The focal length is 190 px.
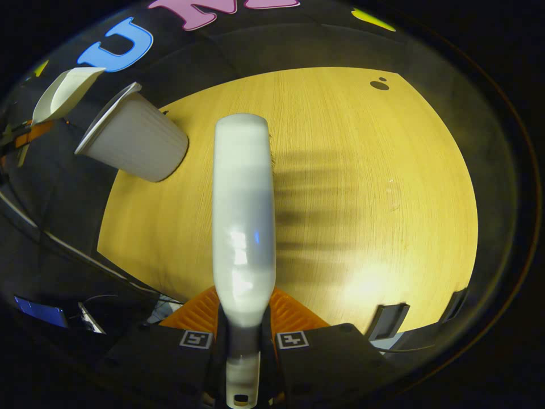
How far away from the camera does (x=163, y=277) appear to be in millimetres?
313

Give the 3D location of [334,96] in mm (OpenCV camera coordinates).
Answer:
(164, -294, 351)

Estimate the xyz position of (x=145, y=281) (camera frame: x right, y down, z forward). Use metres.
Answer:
(-0.301, 0.216, 0.322)

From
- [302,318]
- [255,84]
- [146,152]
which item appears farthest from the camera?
[255,84]

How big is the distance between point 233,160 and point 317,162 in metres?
0.24

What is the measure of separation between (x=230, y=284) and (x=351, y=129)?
0.37 metres

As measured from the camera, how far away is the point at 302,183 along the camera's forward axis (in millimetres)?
304

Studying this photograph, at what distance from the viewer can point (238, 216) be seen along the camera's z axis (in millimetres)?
93

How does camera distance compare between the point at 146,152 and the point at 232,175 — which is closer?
the point at 232,175

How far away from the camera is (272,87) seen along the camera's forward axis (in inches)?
16.37

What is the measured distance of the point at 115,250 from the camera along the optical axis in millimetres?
386

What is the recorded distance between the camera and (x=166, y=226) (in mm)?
354

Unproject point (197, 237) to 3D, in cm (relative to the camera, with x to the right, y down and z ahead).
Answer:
(-14.4, 7.4, 32.4)

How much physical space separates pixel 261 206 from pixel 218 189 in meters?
0.03

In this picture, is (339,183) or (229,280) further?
(339,183)

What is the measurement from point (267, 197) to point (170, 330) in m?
0.10

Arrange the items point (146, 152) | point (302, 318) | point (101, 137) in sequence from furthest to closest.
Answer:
point (146, 152) → point (101, 137) → point (302, 318)

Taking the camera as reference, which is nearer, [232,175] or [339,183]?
[232,175]

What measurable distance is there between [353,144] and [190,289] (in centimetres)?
44.2

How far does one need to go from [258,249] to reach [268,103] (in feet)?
1.43

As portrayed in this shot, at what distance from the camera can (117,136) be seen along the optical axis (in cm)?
22.6

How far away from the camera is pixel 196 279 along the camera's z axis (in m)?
0.29

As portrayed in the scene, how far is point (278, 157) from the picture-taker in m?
0.33
